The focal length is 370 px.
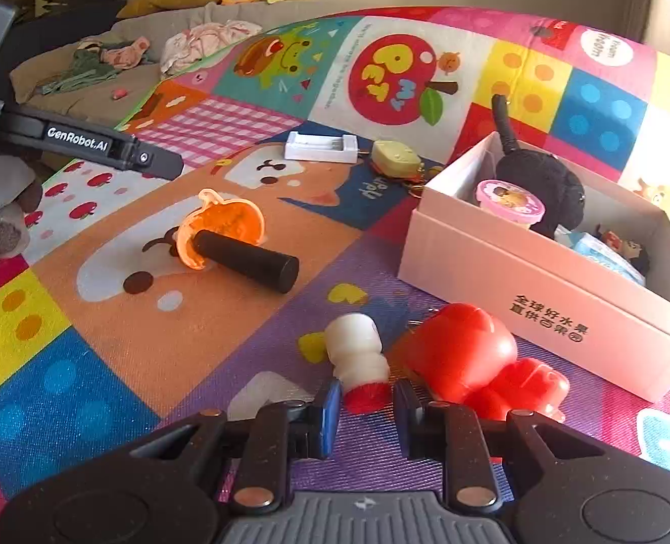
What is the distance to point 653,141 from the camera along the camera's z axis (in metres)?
0.29

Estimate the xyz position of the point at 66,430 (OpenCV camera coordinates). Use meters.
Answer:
(-0.136, 0.075, 0.141)

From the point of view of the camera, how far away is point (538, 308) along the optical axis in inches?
7.56

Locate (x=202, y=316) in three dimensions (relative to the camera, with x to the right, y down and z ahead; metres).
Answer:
(-0.077, 0.025, 0.209)

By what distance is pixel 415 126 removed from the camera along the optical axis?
43.9 cm

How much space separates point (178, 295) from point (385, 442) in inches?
5.89

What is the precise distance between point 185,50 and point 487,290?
48.89 inches

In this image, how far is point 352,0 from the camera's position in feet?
3.74

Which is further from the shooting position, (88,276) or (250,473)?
(88,276)

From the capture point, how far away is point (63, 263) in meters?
0.24

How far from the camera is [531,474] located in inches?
2.36

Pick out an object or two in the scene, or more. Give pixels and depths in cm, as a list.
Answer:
- orange-capped black cylinder [239, 250]: 21.9 cm
- black plush [544, 184]: 27.2 cm
- pink cardboard box [552, 305]: 18.6 cm
- small white bottle [357, 350]: 16.7 cm
- red toy [476, 361]: 14.1 cm
- pink cup [510, 202]: 25.9 cm

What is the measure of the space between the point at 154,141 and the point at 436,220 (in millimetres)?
392

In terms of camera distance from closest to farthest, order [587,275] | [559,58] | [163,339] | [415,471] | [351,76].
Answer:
1. [415,471]
2. [587,275]
3. [163,339]
4. [559,58]
5. [351,76]

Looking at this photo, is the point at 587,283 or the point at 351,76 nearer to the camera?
the point at 587,283

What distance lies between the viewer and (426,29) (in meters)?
0.41

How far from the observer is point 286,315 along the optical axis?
0.21 m

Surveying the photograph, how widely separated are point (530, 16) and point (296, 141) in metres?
0.36
